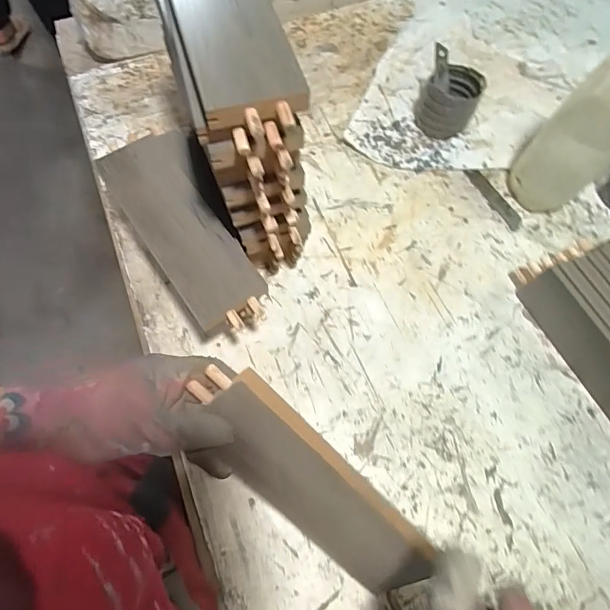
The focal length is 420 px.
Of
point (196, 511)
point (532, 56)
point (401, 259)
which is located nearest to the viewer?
point (196, 511)

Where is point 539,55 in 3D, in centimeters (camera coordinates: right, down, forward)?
(29.2, -31.1, 52.5)

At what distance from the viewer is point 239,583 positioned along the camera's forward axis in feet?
1.123

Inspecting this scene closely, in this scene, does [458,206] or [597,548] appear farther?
[458,206]

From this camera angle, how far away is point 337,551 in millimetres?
322

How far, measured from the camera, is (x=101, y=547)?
0.169 m

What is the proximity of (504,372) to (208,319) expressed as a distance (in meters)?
0.290

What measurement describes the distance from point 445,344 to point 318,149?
0.277 m

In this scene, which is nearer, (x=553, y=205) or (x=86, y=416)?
(x=86, y=416)

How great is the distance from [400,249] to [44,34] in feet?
7.935

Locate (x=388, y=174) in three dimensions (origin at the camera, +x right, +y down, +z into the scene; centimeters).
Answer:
(10.0, -15.5, 50.3)

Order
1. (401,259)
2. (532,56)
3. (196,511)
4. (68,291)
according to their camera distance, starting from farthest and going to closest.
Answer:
(68,291), (532,56), (401,259), (196,511)

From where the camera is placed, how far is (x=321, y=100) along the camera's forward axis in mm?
547

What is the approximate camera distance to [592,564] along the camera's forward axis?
35.7 cm

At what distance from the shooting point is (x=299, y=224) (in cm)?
39.8

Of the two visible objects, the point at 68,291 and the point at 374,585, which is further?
the point at 68,291

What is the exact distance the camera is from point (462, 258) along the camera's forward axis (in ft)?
1.520

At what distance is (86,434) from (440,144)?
0.478 m

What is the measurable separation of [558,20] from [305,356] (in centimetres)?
61.0

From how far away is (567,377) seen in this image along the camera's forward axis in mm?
417

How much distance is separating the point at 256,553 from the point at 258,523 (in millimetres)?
22

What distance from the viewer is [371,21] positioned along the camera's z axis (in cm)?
59.7

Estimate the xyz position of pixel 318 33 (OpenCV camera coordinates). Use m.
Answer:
(0.018, -0.382, 0.593)
